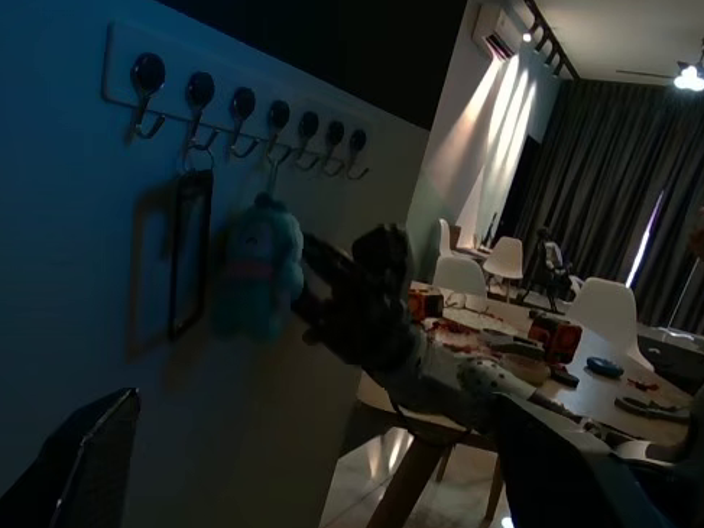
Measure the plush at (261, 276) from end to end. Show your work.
Real span ≈ 10.2 cm
Edges: (249, 336), (277, 201)
Apparent span = √((277 - 249)² + (336 - 201)²) = 138 px
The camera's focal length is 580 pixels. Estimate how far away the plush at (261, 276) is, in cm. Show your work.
Depth = focal length × real span / apparent span = 580 × 10.2 / 138 = 42.9 cm
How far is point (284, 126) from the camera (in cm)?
45.5
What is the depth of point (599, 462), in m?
0.082
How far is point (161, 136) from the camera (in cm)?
35.9
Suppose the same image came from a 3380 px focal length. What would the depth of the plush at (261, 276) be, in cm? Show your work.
Depth = focal length × real span / apparent span = 3380 × 10.2 / 138 = 249.8 cm
